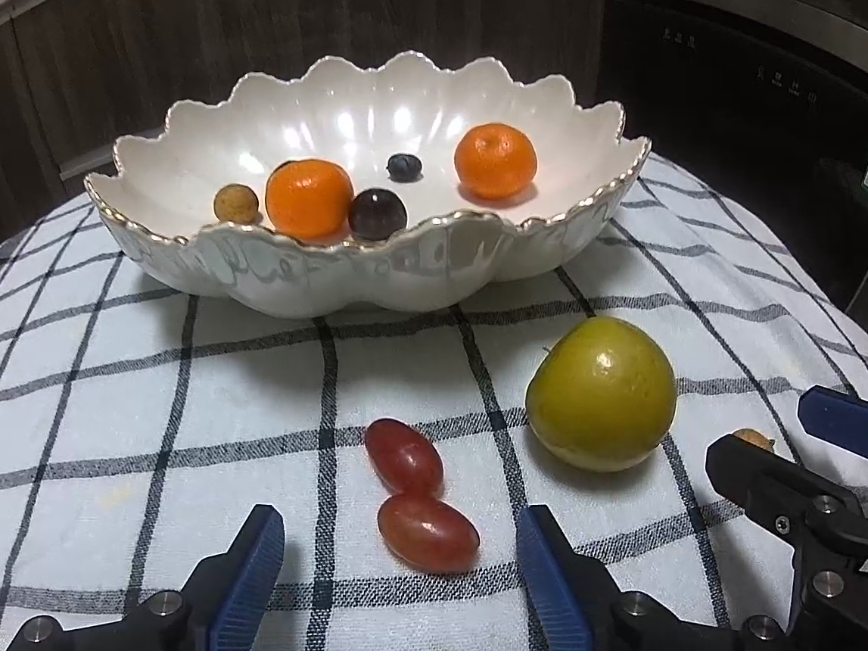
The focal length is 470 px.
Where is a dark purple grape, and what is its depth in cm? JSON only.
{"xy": [377, 212], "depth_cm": 20.4}
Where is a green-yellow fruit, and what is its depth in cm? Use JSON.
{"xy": [600, 396], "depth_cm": 11.5}
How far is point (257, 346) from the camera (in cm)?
18.5
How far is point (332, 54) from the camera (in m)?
0.588
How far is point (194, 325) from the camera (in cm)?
19.6
